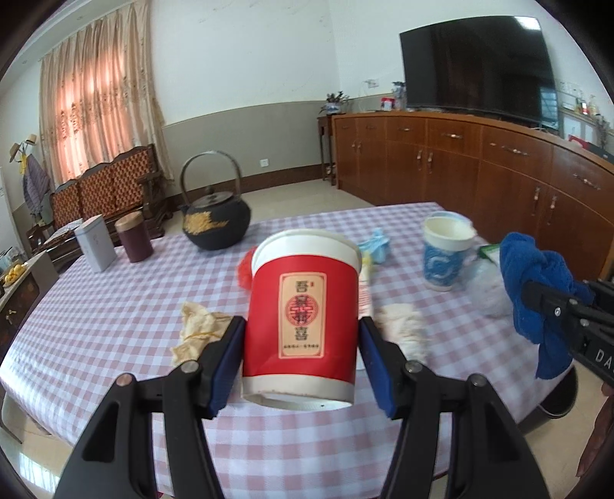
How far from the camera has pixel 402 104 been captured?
142.6cm

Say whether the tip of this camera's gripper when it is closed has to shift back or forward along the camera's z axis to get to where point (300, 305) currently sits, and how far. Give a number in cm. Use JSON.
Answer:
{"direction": "back", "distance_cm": 3.1}

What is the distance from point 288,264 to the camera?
0.11m

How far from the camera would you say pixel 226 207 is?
0.41 m

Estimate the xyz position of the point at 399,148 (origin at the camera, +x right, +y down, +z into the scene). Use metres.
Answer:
(0.655, -0.746, 1.316)

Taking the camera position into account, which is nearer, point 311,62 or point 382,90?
point 382,90

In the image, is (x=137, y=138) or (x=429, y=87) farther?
(x=137, y=138)

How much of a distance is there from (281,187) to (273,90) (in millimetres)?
1156

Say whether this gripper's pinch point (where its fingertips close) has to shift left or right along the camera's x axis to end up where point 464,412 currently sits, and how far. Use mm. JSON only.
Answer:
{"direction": "right", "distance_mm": 56}

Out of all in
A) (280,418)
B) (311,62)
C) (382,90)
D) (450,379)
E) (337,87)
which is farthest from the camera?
(337,87)

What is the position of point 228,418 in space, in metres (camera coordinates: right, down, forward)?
(-0.065, 0.142, 0.172)

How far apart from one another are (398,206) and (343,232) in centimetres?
20.9

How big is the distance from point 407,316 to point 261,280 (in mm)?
167

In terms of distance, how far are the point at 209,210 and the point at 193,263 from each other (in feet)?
0.34

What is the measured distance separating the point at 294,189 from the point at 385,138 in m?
1.23

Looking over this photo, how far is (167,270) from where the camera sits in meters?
0.41

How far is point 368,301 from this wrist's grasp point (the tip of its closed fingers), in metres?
0.11

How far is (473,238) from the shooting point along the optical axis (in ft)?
0.77

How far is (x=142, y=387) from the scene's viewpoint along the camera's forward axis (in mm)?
64

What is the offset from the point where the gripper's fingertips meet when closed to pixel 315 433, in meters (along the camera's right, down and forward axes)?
(0.013, 0.107, 0.025)

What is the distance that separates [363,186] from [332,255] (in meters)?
1.95

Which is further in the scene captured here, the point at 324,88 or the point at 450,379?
the point at 324,88

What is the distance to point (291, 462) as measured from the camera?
13.4cm

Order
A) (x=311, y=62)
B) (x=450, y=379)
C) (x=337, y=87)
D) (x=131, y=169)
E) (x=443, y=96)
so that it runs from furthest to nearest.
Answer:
1. (x=337, y=87)
2. (x=311, y=62)
3. (x=131, y=169)
4. (x=443, y=96)
5. (x=450, y=379)

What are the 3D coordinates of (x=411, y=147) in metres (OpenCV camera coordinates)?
(0.688, -0.710, 1.213)

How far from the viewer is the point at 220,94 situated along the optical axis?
190.4 cm

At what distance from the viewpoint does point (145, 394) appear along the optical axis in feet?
0.20
